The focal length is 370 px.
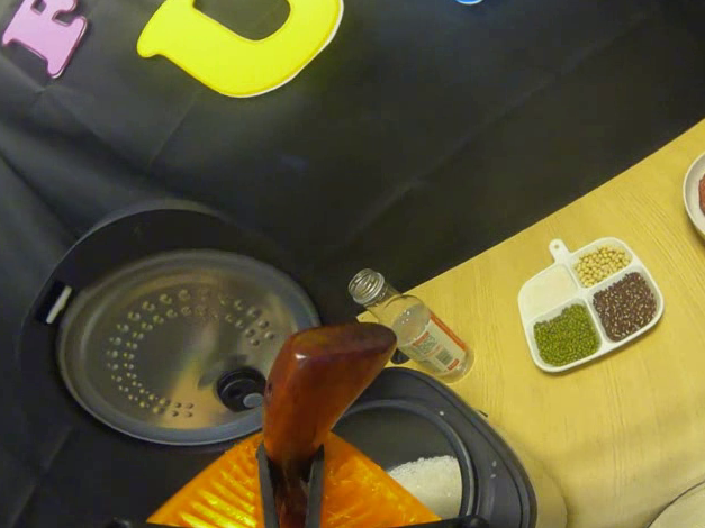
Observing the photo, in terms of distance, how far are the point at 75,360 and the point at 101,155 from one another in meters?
0.599

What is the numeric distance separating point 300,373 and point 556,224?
20.55 inches

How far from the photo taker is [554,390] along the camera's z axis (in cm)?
30.9

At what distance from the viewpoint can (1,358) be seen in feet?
1.515

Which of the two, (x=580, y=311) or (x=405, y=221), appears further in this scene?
(x=405, y=221)

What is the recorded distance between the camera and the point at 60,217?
1.895 feet

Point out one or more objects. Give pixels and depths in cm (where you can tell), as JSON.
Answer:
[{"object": "spoon", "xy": [314, 401], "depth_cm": 9.4}, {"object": "table", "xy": [674, 407]}, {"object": "bottle", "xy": [421, 328], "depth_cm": 38.2}, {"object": "cooker", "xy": [470, 485], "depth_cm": 14.7}, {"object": "divided dish", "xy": [589, 306], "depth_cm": 33.9}]

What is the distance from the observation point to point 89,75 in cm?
47.1

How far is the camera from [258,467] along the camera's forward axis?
0.099 metres

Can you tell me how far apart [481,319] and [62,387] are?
1.545 feet

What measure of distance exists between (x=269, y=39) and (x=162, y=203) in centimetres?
43.3

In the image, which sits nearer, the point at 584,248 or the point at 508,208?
the point at 584,248

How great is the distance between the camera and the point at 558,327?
35.5cm

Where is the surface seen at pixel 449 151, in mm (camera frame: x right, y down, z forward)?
(149, -190, 508)

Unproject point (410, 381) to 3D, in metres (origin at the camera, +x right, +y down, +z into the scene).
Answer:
(0.043, 0.092, 0.241)

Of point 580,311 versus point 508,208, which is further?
point 508,208

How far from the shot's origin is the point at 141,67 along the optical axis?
0.469 meters

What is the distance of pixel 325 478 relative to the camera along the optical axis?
0.096 meters
